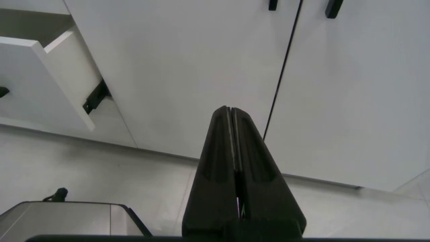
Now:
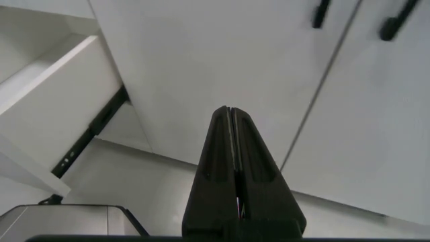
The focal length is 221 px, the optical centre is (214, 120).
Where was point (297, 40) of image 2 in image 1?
[257, 23]
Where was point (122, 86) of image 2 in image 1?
[102, 81]
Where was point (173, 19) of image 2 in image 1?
[143, 10]
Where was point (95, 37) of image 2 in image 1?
[71, 33]
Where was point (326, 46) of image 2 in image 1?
[283, 27]
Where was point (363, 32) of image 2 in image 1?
[312, 12]
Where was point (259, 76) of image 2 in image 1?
[228, 60]
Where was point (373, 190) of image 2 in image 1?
[345, 163]
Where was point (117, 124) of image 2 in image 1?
[99, 121]
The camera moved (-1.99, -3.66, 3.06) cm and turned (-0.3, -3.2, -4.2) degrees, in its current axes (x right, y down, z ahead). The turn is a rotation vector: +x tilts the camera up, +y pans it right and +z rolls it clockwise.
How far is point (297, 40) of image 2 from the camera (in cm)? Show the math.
In image 1: (257, 23)
Lens distortion: small
With the camera's turn undone = (257, 23) rotated by (0.3, 3.2, 4.2) degrees = (277, 24)
Parallax in x = 277 − 297 = -20 px
Pixels from centre = 277 − 214 = 63 px
Depth = (focal length × move right − pixels from centre × move ahead) ÷ parallax = (221 × (-1.99) − 63 × 3.06) ÷ (-20) = (-439.79 − 192.78) ÷ (-20) = -632.57 ÷ (-20) = 31.6 cm
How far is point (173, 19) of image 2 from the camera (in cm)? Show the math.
In image 1: (143, 10)
Lens distortion: small
With the camera's turn undone = (143, 10) rotated by (0.3, 3.2, 4.2) degrees = (164, 6)
Parallax in y = 6 − 19 = -13 px
Pixels from centre = 6 − 120 = -114 px
Depth = (focal length × move down − pixels from centre × move ahead) ÷ parallax = (221 × (-3.66) − (-114) × 3.06) ÷ (-13) = (-808.86 − (-348.84)) ÷ (-13) = -460.02 ÷ (-13) = 35.4 cm
